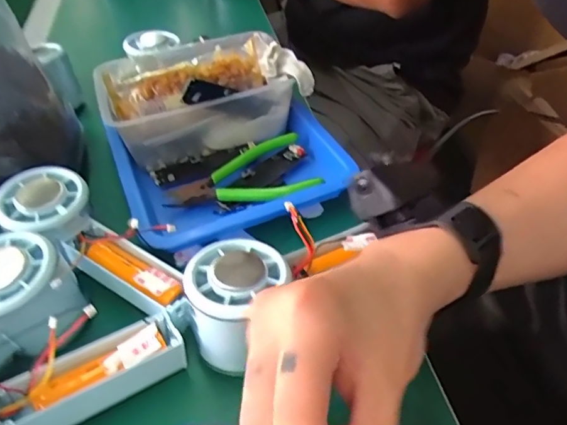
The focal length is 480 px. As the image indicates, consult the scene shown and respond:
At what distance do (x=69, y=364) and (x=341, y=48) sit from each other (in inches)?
26.85

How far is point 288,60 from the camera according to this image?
1.345 ft

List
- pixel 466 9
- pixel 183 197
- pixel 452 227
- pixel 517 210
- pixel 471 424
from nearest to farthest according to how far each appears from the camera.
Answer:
pixel 452 227, pixel 517 210, pixel 471 424, pixel 183 197, pixel 466 9

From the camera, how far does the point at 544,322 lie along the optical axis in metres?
0.343

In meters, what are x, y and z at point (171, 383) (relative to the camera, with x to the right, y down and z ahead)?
(-0.065, 0.100, 0.279)

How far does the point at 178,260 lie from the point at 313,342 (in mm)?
188

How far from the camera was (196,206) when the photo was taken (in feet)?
1.249

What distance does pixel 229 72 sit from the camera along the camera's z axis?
1.312 ft

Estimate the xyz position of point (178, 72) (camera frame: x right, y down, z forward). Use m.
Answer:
(-0.086, -0.115, 0.391)

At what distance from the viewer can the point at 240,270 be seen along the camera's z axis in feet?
0.857

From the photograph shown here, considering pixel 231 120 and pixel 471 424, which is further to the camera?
pixel 231 120

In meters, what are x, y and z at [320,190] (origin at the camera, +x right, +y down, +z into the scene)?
(0.028, -0.016, 0.360)

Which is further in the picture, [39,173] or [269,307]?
[39,173]

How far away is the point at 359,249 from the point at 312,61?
0.587 metres

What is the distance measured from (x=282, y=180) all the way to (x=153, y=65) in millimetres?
187

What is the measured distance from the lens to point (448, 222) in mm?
270

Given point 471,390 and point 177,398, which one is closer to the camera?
point 177,398

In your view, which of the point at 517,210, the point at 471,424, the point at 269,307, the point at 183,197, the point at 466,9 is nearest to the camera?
the point at 269,307

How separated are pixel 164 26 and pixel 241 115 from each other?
666mm

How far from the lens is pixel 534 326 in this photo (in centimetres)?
34.4

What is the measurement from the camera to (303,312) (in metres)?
0.183

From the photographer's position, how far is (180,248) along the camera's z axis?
337 mm

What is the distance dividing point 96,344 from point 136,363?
0.083 ft
